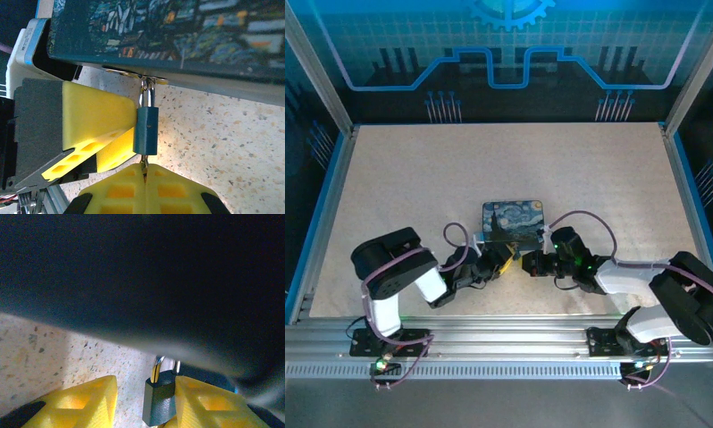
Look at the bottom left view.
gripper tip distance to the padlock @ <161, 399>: 1.1 centimetres
